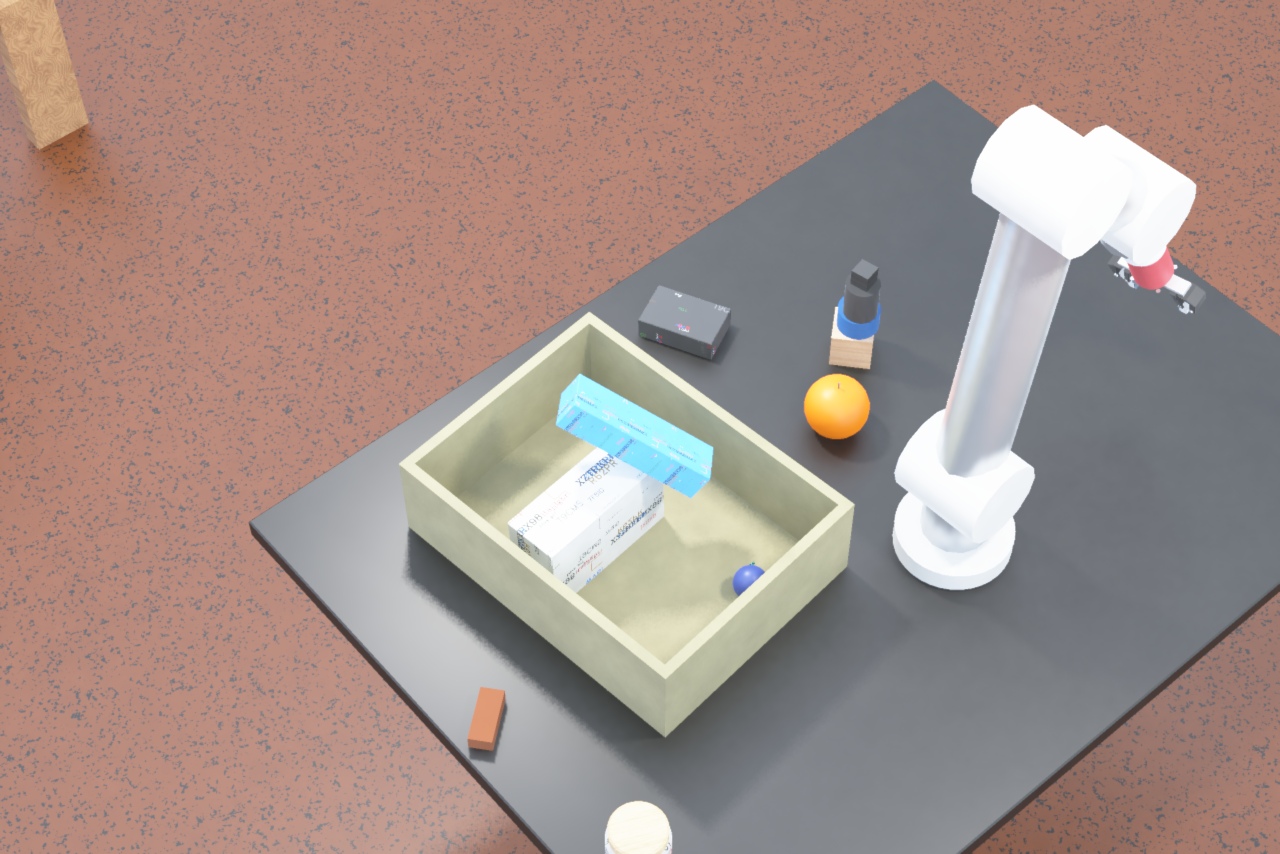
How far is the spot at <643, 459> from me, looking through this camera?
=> 2.40 metres
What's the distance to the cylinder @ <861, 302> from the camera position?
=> 2.57 metres
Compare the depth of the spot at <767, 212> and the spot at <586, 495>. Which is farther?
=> The spot at <767, 212>
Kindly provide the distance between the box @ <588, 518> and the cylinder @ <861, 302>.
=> 0.43 metres
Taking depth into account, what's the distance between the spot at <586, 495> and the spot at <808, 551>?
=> 0.25 metres
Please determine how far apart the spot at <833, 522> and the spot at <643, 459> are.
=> 0.22 metres
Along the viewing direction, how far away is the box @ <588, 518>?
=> 2.40 metres
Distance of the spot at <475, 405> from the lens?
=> 2.48 metres
